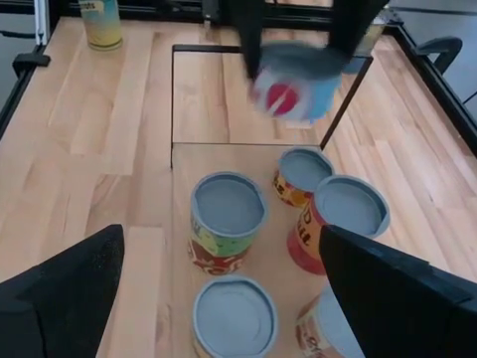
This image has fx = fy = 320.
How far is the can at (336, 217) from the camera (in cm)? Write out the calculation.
Physical size ~ 10.0 cm
Endpoints: (289, 251), (376, 190)
Size in the image = sqrt((376 - 289)**2 + (251 - 190)**2) = 106 px
Depth = focal length * physical size / size in the image = 320 * 10.0 / 106 = 30.2 cm
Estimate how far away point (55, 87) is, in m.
0.532
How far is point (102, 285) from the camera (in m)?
0.086
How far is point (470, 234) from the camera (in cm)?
41.5
